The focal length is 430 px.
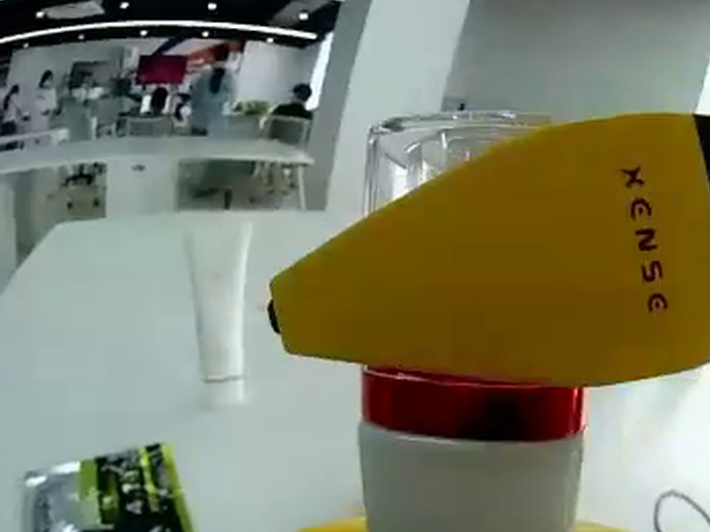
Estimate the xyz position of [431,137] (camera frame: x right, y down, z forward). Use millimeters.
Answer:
(13, -23, 75)

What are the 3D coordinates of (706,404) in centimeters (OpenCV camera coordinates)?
(53.6, 20.7, 47.9)

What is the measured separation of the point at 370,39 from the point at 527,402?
280.0 centimetres

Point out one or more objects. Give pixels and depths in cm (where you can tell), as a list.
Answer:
- white tube [219, 314]: 37.7 cm
- green foil sachet [109, 508]

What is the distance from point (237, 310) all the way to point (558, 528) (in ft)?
1.17

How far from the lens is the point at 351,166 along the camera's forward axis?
8.996ft

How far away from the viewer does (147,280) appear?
2.214 ft

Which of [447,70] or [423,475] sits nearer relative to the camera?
[423,475]

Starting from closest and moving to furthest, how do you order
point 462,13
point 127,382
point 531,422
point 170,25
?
point 531,422, point 127,382, point 462,13, point 170,25

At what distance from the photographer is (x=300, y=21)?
4540mm

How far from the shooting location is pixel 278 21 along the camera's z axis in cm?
447.0

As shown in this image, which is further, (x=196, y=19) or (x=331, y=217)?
(x=196, y=19)

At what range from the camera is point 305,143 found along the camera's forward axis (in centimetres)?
349.6

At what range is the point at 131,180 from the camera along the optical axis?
2.08 metres

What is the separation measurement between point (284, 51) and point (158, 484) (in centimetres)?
487.4

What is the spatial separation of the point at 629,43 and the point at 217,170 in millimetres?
2965

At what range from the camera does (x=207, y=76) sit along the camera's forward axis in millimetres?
3557

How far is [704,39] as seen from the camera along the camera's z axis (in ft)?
5.46
